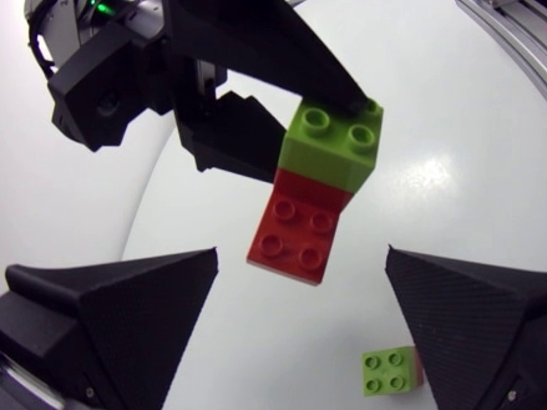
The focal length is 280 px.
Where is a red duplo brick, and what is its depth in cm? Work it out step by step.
Position in the image: (292, 244)
Endpoints: (283, 273), (308, 202)
Apparent span = √((308 - 283)² + (273 - 202)²) = 75 px
Physical span ≈ 3.0 cm
Distance = focal length · physical span / apparent span = 280 · 3.0 / 75 = 11.2 cm
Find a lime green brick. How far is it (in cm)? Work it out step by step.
Position in the image: (330, 145)
Endpoints: (291, 121), (377, 152)
Apparent span = √((377 - 291)² + (152 - 121)²) = 91 px
Physical span ≈ 3.0 cm
Distance = focal length · physical span / apparent span = 280 · 3.0 / 91 = 9.2 cm
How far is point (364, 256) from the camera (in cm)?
23.9
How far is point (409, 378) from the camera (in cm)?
13.0
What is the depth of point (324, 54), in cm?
8.8
